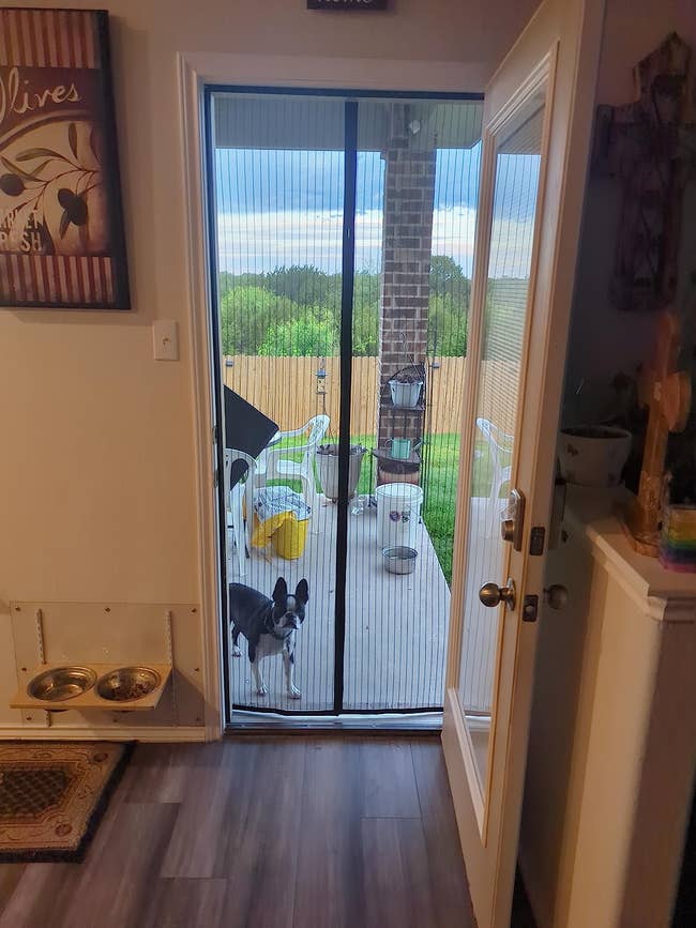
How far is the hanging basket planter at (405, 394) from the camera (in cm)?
211.3
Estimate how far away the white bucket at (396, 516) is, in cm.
223.4
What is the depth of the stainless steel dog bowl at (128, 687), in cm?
213.9
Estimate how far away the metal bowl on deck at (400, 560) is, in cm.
228.5
